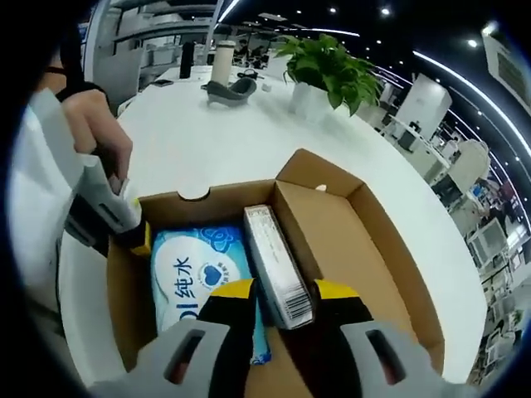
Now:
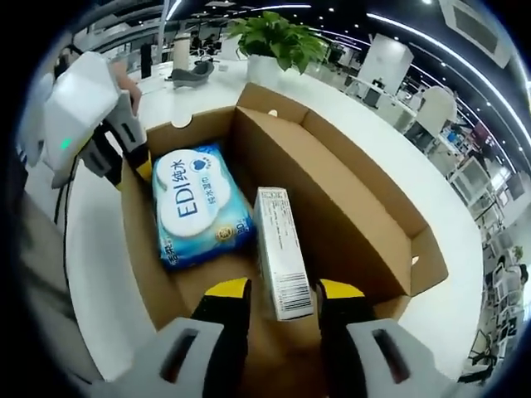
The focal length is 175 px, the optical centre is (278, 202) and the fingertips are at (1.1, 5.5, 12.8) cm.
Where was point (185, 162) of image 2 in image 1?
[193, 264]
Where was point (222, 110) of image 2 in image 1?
[255, 185]
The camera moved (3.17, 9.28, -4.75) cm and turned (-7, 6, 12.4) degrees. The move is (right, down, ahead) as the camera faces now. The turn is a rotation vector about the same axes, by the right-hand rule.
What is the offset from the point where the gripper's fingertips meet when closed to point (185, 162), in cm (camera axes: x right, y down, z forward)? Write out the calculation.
Same point in image 1: (193, 264)
Lens distortion: too large to triangulate
Depth ≈ 16.8 cm
Right of the camera ≈ -10.2 cm
Down from the camera ≈ -4.4 cm
From the fingertips = (right, down, depth) - fingertips = (-10.2, -4.4, 16.8) - (1.1, 5.5, 12.8) = (-11.3, -9.9, 4.0) cm
If I closed now, would that point be between the fingertips? no
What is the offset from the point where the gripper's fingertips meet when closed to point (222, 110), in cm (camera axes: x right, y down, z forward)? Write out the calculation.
Same point in image 1: (255, 185)
Lens distortion: too large to triangulate
Depth ≈ 19.8 cm
Right of the camera ≈ -7.3 cm
Down from the camera ≈ -12.0 cm
From the fingertips = (right, down, depth) - fingertips = (-7.3, -12.0, 19.8) - (1.1, 5.5, 12.8) = (-8.4, -17.5, 7.0) cm
If I closed now, would that point be between the fingertips? no
